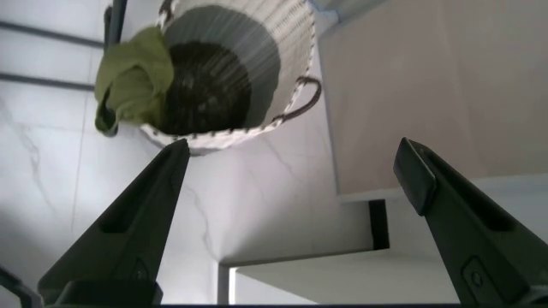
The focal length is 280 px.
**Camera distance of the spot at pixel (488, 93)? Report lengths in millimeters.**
836

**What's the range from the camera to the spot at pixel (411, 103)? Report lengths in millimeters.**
1027

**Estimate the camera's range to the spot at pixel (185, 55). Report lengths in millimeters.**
878

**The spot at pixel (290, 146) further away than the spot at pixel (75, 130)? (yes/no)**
yes

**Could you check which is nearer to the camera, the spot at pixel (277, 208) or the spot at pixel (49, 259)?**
spot at pixel (49, 259)

